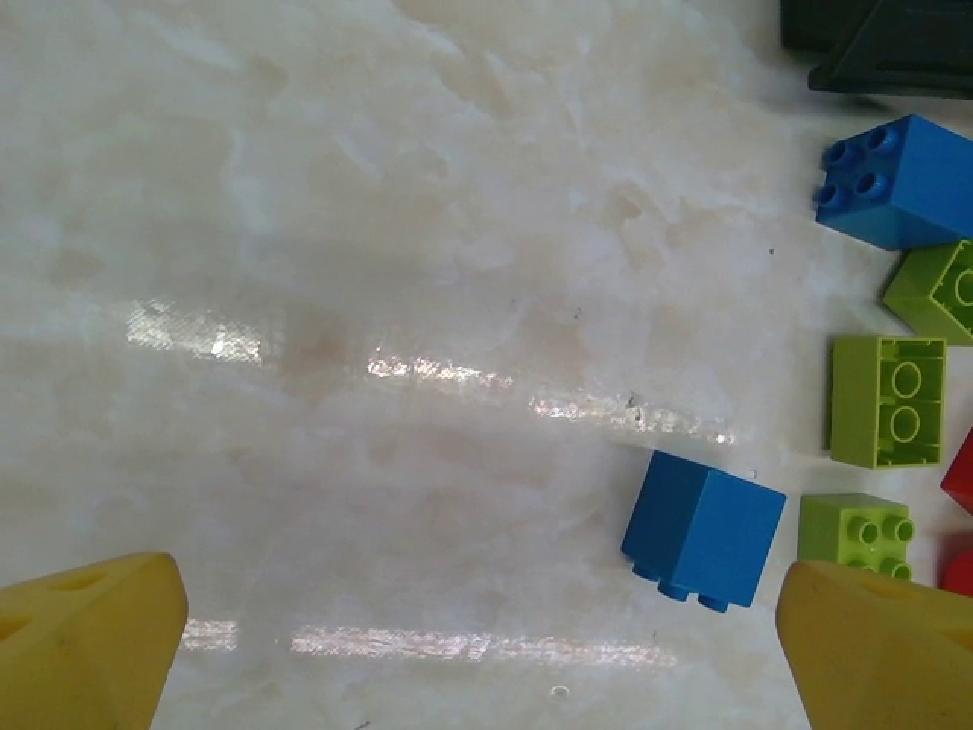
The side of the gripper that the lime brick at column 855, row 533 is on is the right.
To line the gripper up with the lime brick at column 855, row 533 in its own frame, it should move 5.2 inches to the right and 2.8 inches down.
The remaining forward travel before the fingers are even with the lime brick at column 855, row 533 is 3.8 inches.
